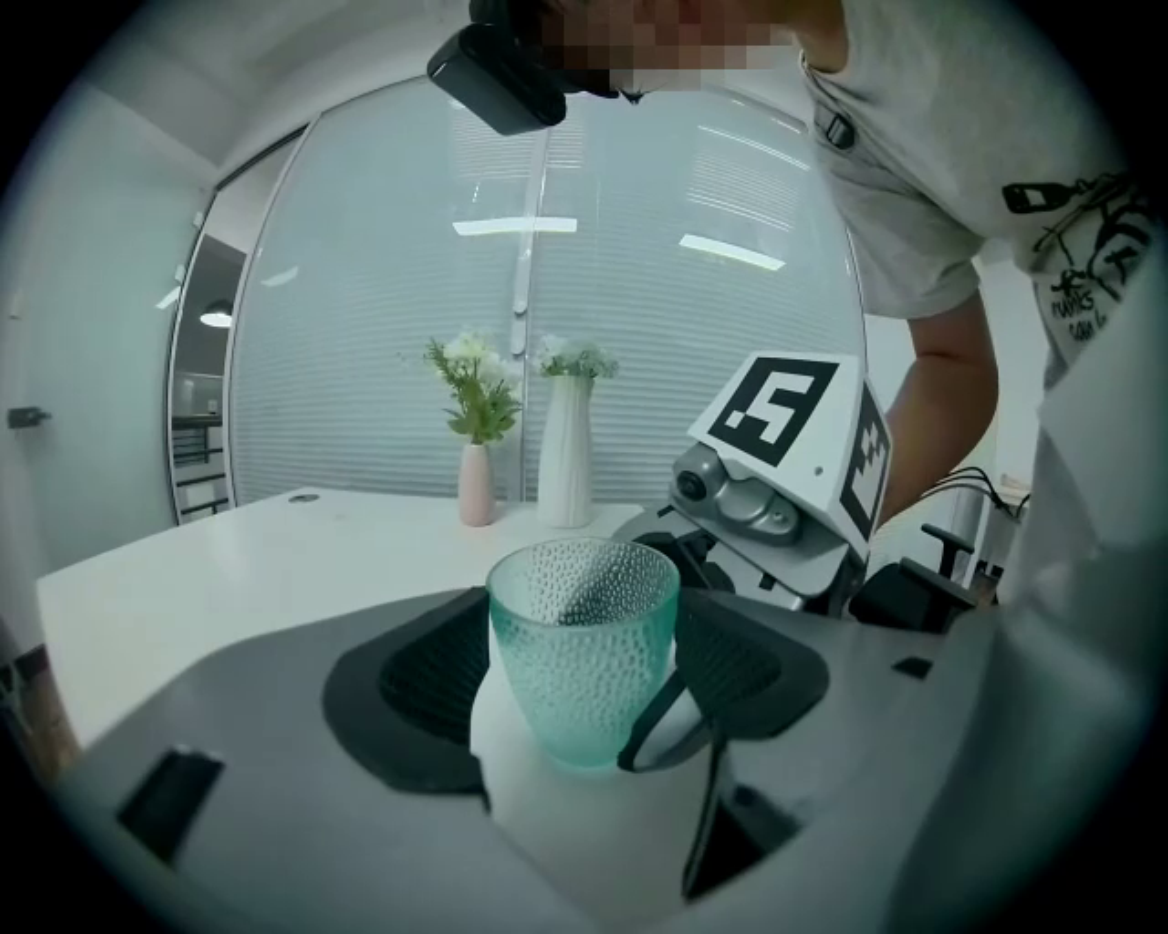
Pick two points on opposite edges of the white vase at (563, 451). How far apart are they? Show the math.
Actual size ≈ 7.7 cm
Edge pixels: (541, 451), (590, 451)
Size in the image = 590 - 541 = 49 px
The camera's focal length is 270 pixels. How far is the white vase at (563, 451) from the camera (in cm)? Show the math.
Depth = focal length * actual size / size in the image = 270 * 7.7 / 49 = 42.4 cm
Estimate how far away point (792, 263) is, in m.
0.603
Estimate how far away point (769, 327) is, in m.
0.622
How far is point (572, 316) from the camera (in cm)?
59.0
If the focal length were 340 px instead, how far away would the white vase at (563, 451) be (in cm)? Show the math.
Depth = focal length * actual size / size in the image = 340 * 7.7 / 49 = 53.4 cm
